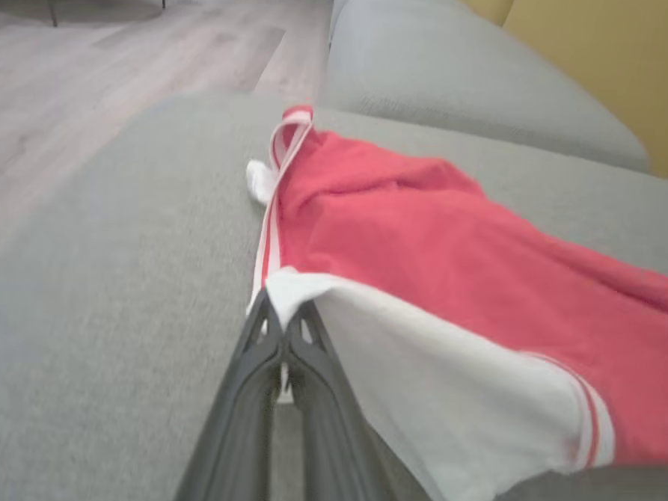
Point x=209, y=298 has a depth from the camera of 202 mm.
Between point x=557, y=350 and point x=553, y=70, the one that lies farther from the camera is point x=553, y=70.
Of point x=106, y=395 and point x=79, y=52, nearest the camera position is point x=106, y=395.
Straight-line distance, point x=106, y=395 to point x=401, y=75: 649 mm.
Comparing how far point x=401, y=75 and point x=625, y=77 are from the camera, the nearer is point x=401, y=75.
